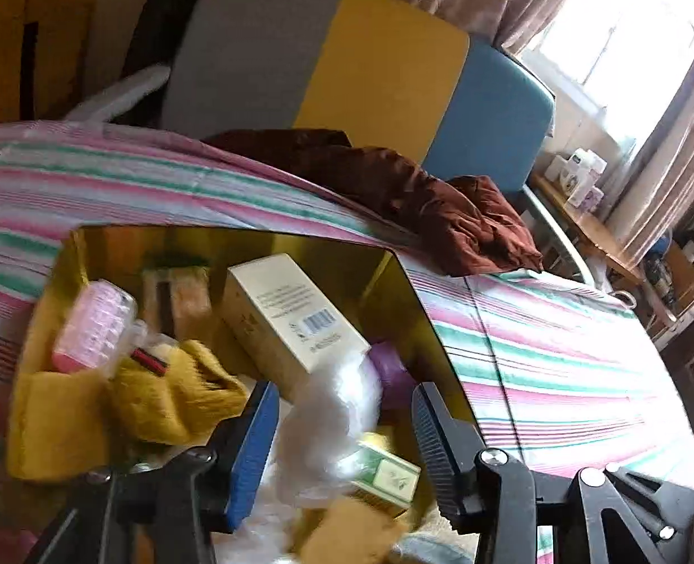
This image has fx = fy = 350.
(1) At what distance from the camera does the spot at (76, 346) appear (m)?
Solution: approximately 0.161m
(2) How much larger is the depth of the spot at (392, 223) than that of the spot at (469, 437) (m)?
Solution: approximately 0.361m
(3) Of the spot at (538, 380) and the spot at (146, 432), which sits deeper in the scene?
Solution: the spot at (538, 380)
(4) How far back from the lens is the spot at (73, 181) (m)?
Solution: approximately 0.297m
(5) How far into the scene is the spot at (531, 304), counting from the camera (m)?
Solution: approximately 0.477m
(6) Say how far the spot at (73, 181) is from the spot at (531, 304). I need it in m.
Solution: approximately 0.641m
(7) distance from the spot at (538, 380) to the spot at (392, 223) (m)?
Solution: approximately 0.271m
